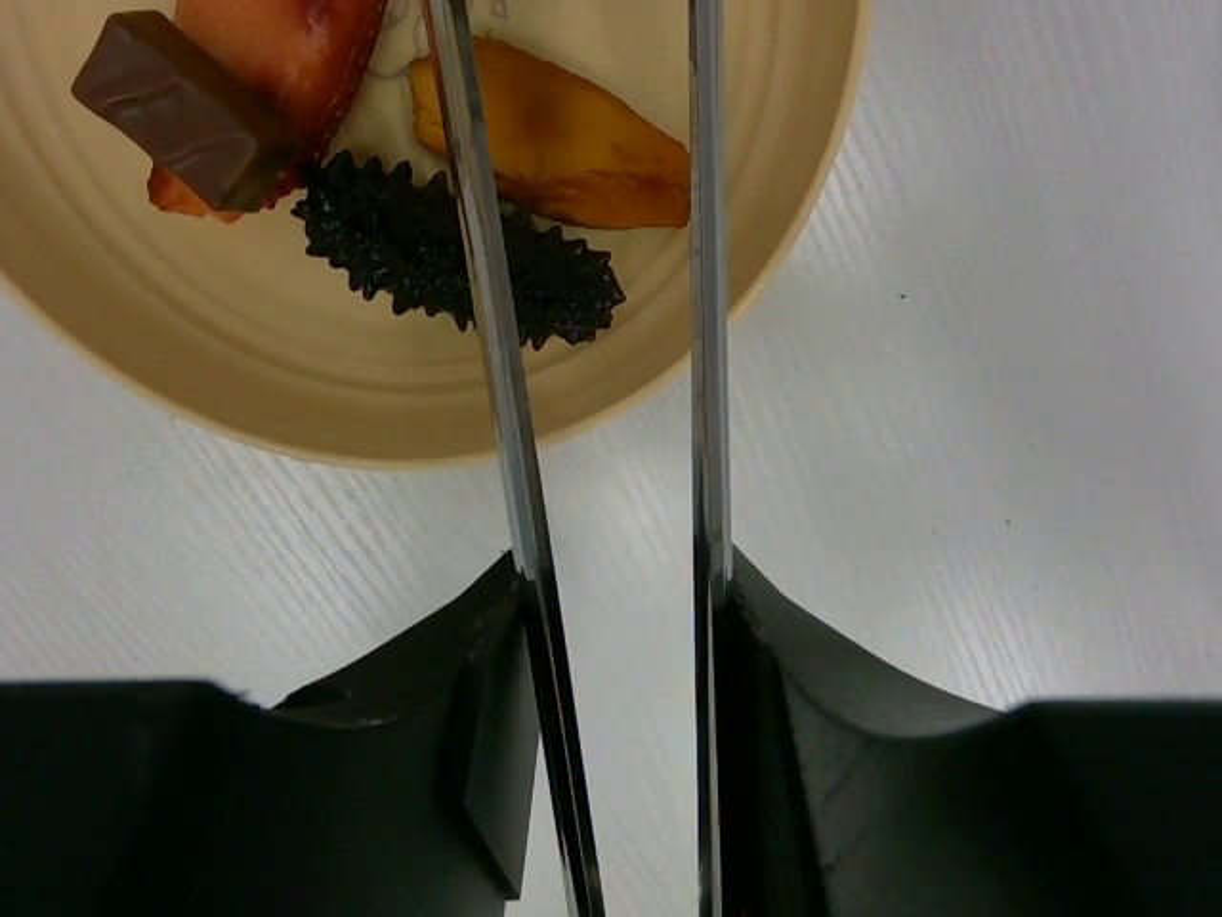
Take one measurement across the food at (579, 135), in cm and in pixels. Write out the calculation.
Physical size ≈ 3.0 cm
Edges: (539, 215), (602, 90)
Size in the image = √((602 − 539)² + (215 − 90)²) = 140 px
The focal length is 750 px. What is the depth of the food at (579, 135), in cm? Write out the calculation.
Depth = focal length × physical size ÷ size in the image = 750 × 3.0 ÷ 140 = 16.1 cm
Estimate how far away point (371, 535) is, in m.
0.207
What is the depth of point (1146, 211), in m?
0.197
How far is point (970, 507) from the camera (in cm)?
22.1
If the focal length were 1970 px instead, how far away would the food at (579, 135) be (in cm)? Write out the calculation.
Depth = focal length × physical size ÷ size in the image = 1970 × 3.0 ÷ 140 = 42.2 cm
